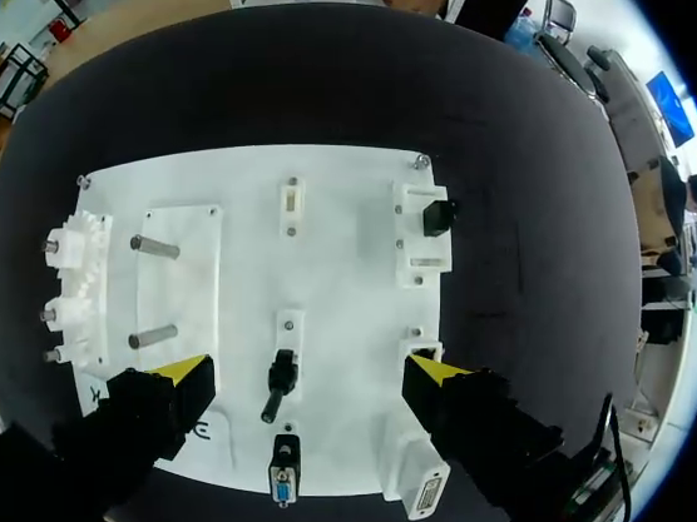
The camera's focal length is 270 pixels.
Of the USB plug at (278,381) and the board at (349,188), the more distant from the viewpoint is the board.
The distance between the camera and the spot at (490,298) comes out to 17.6 cm.
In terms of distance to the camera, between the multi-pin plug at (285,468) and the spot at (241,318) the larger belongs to the spot at (241,318).
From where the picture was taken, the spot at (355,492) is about 14.5 cm away.
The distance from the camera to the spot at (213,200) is 15.2 cm.
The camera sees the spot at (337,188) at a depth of 16.2 cm.
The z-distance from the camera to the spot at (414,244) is 14.4 cm.
